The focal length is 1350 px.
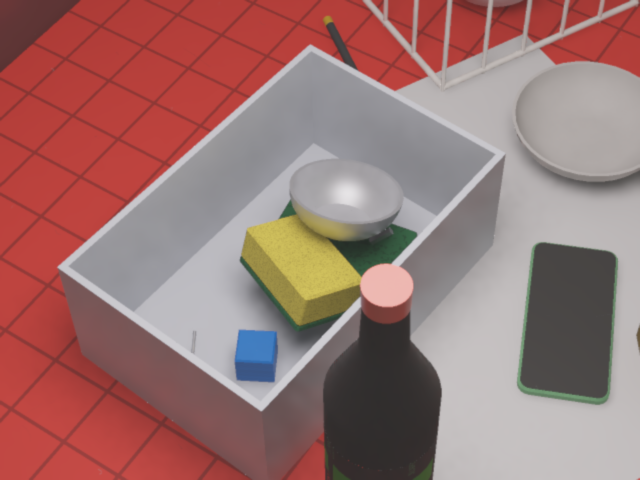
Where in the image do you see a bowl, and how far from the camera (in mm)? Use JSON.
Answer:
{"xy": [345, 198], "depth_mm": 1122}

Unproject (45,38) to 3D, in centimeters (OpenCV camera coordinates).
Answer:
(-27.1, -19.9, 133.0)

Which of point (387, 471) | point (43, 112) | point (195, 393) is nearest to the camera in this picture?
point (387, 471)

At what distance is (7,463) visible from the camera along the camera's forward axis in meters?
1.043

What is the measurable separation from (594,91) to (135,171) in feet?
1.414

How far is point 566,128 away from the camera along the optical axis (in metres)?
1.241

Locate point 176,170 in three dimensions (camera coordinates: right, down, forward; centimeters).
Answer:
(-11.3, -5.5, 106.5)

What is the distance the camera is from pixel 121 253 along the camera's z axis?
1.061 meters

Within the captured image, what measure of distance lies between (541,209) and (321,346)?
31.6 centimetres

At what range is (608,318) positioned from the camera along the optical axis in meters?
1.107

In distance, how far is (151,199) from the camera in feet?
3.465

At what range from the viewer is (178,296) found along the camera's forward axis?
1133mm

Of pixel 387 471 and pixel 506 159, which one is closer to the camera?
pixel 387 471

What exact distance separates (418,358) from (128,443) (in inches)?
12.48

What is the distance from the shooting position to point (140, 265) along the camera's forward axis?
109.4 cm

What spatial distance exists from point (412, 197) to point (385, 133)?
0.070m

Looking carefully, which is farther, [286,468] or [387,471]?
[286,468]

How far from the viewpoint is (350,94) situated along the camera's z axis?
114.7 cm
